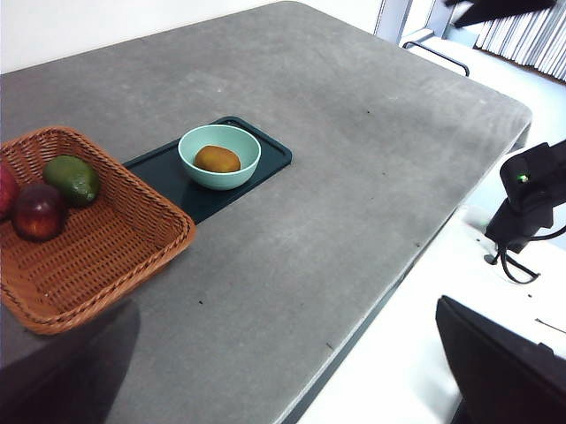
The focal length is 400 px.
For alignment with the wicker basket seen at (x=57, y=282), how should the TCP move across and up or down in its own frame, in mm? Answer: 263 mm to the left and 163 mm down
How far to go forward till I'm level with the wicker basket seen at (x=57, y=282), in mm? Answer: 295 mm
